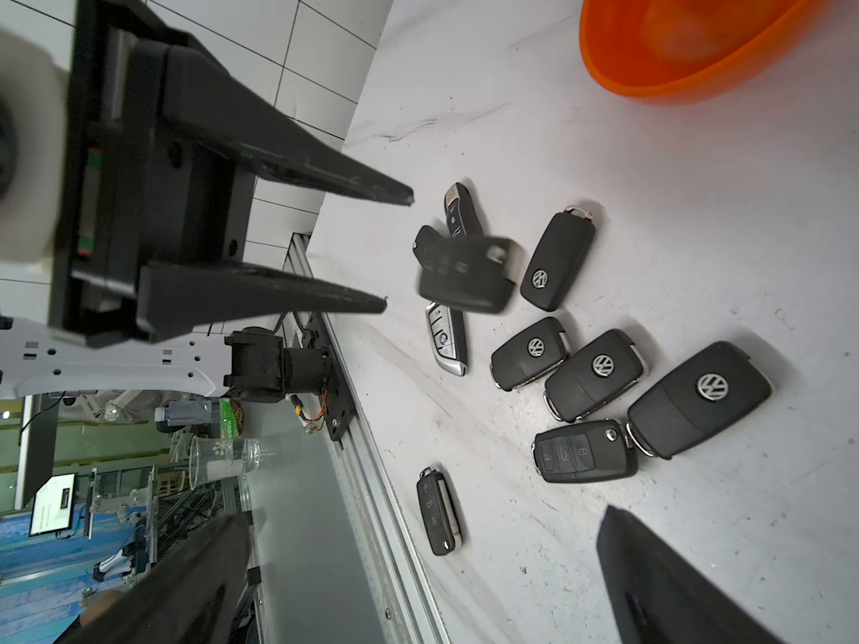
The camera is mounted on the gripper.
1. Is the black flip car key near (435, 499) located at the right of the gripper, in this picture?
yes
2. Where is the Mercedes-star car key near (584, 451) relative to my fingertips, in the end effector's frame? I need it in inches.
The TCP reaches the Mercedes-star car key near (584, 451) after a tool-frame translation of 4.1 inches right, 3.2 inches down and 4.4 inches forward.
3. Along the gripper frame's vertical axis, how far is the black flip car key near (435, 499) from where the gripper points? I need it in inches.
In the end effector's frame, the vertical correction needed to align with the black flip car key near (435, 499) is 7.7 inches down.
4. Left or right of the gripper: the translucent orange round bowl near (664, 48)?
Right.
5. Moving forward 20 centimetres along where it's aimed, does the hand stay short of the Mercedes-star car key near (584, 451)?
no
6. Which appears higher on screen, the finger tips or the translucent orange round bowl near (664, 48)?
The translucent orange round bowl near (664, 48) is higher in the photo.
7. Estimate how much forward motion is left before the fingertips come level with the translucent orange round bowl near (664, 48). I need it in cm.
Roughly 19.5 centimetres ahead of the tips.
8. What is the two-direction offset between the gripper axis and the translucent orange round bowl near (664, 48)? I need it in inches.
Move the gripper 5.5 inches right and 5.0 inches up.
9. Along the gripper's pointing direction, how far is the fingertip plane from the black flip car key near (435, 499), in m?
That'd be 0.172 metres.
